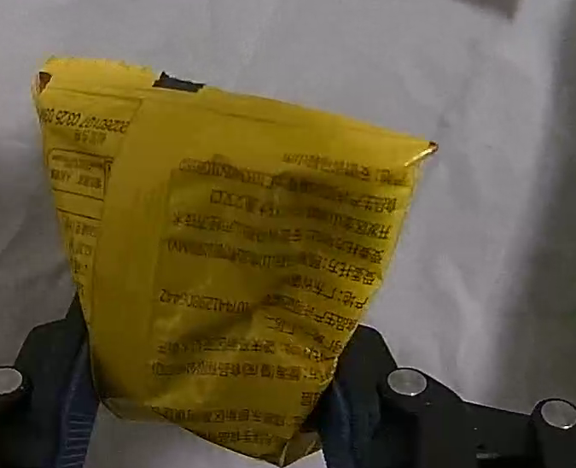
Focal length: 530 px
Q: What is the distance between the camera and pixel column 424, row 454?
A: 7.1 cm
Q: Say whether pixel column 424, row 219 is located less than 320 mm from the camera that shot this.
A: yes
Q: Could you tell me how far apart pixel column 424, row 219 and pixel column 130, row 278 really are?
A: 14.9 cm
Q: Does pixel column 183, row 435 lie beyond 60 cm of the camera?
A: no
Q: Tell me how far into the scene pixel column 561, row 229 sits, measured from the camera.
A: 20.8 cm
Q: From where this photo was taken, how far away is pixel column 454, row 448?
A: 7.2 cm
